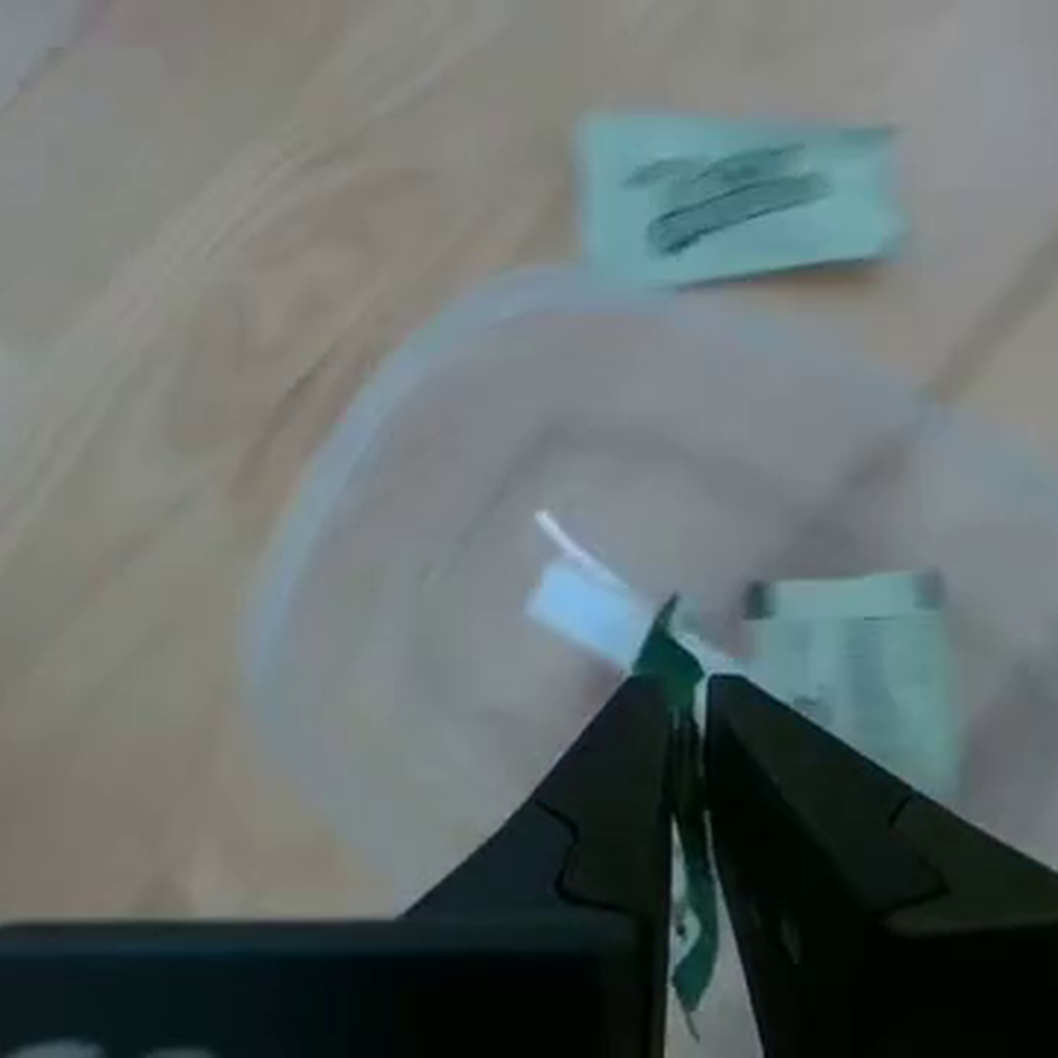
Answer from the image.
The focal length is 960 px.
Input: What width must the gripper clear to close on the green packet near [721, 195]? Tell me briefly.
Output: 1.2 inches, roughly.
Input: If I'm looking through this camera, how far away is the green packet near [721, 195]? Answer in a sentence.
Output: That's 7.4 inches.
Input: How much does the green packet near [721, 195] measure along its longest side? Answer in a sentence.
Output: I'd guess 2.4 inches.
